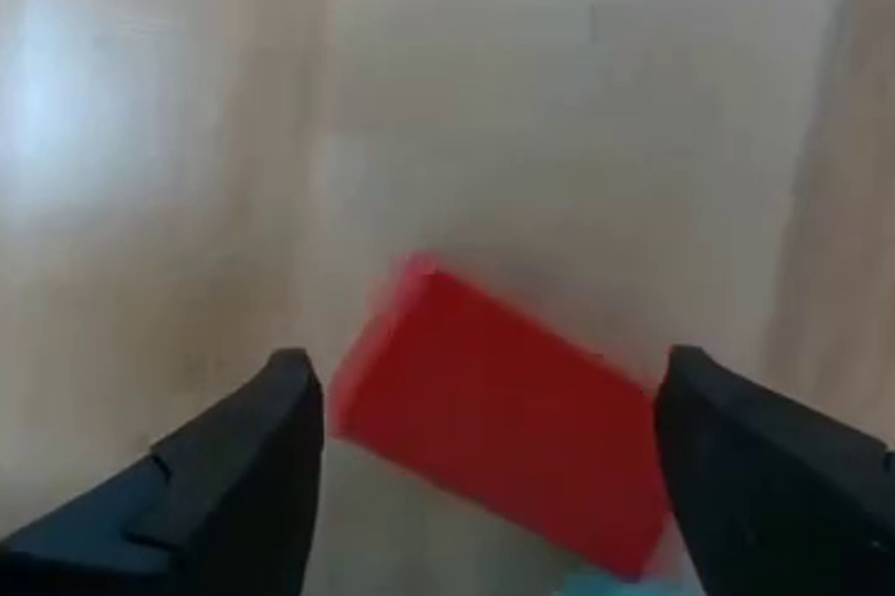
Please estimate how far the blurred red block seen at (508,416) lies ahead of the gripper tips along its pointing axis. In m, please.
About 0.012m
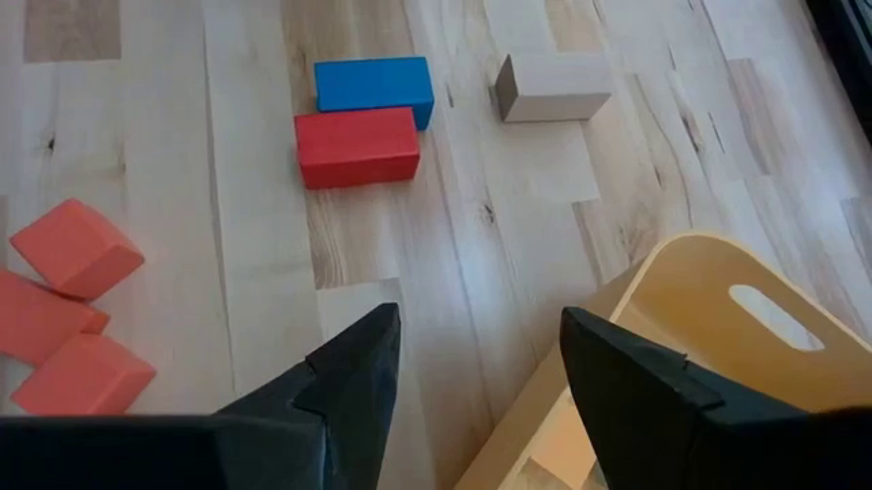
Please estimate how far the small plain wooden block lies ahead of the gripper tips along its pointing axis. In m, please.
About 0.172m
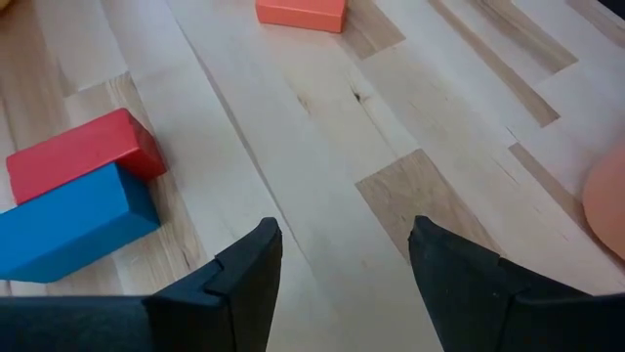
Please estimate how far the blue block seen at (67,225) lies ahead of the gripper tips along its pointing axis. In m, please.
About 0.028m
